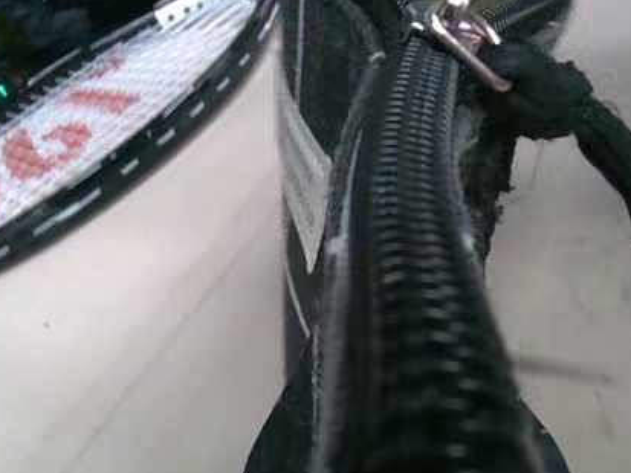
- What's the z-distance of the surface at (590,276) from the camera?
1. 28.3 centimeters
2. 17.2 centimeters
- 2. 17.2 centimeters
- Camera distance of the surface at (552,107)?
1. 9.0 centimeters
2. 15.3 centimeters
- 1. 9.0 centimeters
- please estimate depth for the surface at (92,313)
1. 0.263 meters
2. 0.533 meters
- 1. 0.263 meters
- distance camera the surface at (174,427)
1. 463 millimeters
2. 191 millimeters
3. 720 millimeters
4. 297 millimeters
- 2. 191 millimeters
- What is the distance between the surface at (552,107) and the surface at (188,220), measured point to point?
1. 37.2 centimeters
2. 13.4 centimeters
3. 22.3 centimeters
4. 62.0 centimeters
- 3. 22.3 centimeters
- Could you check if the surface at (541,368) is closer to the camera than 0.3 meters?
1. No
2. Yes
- 2. Yes
